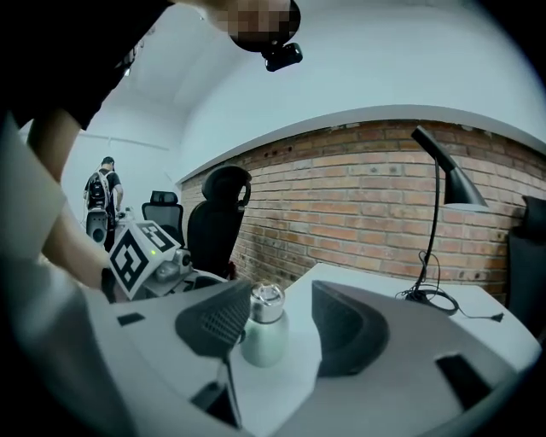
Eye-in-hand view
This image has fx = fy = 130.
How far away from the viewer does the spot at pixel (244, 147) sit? 83.3 cm
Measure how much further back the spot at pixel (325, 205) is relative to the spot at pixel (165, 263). 47.1 cm
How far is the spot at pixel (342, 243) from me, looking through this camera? 55.4 cm
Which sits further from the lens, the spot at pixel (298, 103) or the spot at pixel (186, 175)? The spot at pixel (186, 175)
